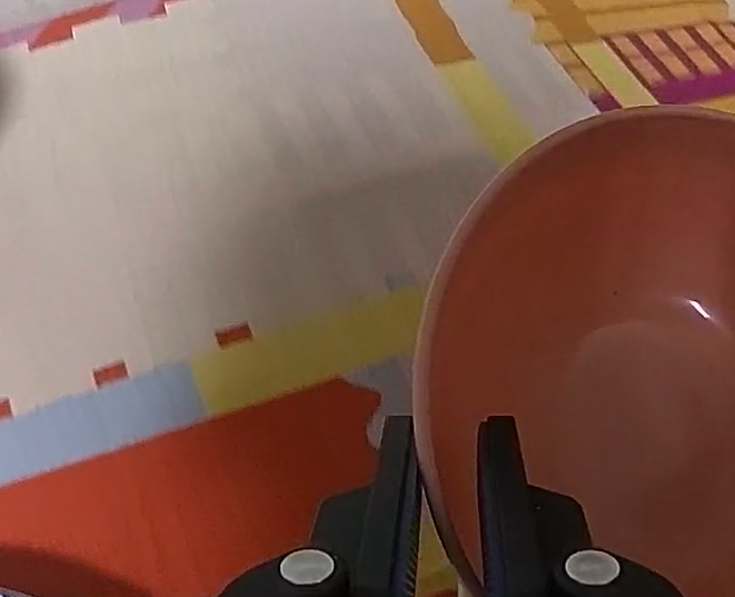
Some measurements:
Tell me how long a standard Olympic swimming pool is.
A standard Olympic swimming pool is 50 metres long.
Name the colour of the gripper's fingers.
The gripper's fingers are black.
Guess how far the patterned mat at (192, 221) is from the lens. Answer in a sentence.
It's about 27.6 centimeters away.
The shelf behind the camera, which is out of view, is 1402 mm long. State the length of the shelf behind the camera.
1402 mm
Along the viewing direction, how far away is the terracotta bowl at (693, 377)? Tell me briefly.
Maybe 15.1 centimeters.
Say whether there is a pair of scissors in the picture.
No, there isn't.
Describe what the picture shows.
A black two-fingered gripper is at the rim of an empty reddish-brown bowl on a colourful patterned cloth-like surface.
